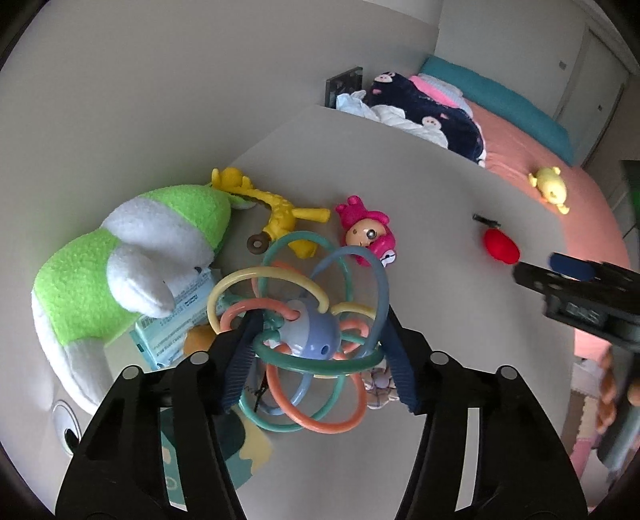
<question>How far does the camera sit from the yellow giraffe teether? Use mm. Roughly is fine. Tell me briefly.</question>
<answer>About 205 mm from the camera.</answer>
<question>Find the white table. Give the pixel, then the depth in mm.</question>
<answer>[460, 320], 185 mm</answer>
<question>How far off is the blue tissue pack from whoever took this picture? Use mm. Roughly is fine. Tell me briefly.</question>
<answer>Maybe 149 mm.</answer>
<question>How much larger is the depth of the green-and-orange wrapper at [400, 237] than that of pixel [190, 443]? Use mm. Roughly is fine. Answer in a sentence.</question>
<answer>I don't see the green-and-orange wrapper anywhere in the frame.</answer>
